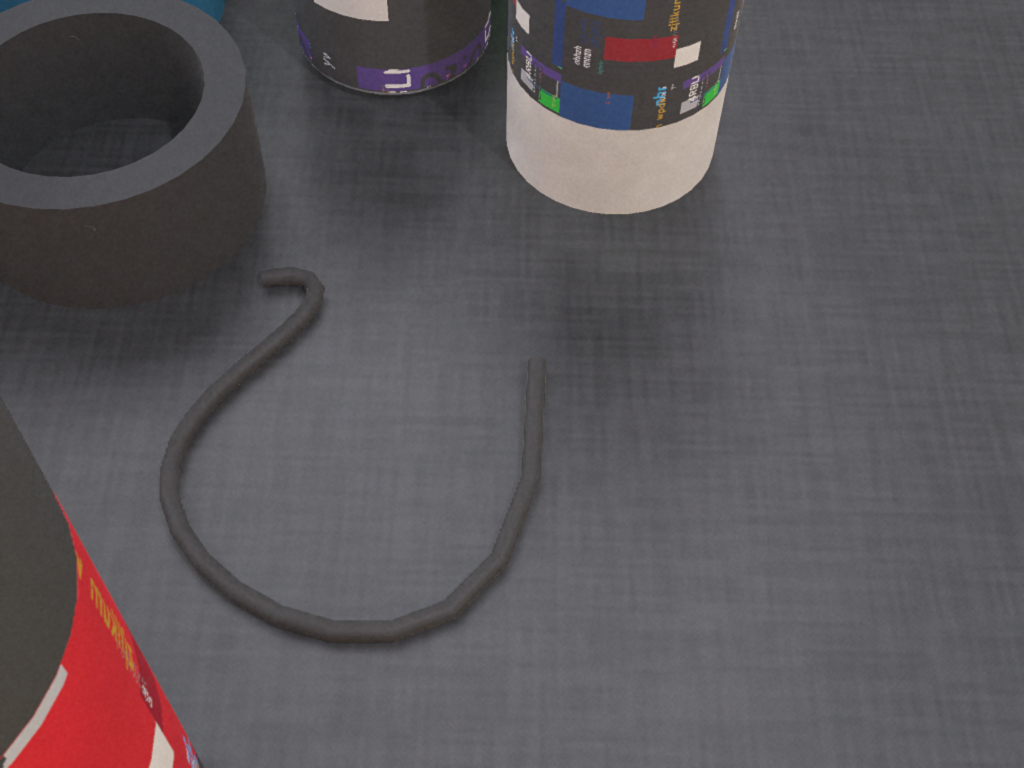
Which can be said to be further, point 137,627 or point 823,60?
point 823,60

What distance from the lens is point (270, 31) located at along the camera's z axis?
0.502 metres

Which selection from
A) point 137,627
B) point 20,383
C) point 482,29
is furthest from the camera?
point 482,29

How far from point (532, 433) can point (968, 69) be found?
242mm

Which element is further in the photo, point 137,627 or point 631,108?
point 631,108

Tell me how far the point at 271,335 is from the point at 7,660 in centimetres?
23.9

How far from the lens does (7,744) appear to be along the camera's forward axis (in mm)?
187

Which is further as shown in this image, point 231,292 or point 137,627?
point 231,292

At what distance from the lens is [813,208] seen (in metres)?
0.454

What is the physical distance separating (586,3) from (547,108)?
4.9 centimetres

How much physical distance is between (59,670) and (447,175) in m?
0.294

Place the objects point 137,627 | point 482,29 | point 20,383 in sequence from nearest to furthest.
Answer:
point 137,627 < point 20,383 < point 482,29

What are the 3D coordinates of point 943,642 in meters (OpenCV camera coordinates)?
(0.121, 0.072, 0.361)

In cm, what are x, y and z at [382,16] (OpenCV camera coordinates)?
(-4.5, -12.8, 44.8)

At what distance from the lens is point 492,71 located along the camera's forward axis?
491 mm

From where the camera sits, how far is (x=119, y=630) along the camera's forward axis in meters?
0.229

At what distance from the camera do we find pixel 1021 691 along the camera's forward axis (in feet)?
1.158

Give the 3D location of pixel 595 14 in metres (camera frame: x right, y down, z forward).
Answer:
(0.025, -0.110, 0.382)

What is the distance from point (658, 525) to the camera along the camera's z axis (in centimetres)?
38.0

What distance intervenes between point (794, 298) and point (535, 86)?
11.1 centimetres

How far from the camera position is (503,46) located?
500 millimetres

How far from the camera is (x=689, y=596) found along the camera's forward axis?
0.368 meters

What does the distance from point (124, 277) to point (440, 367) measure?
105mm
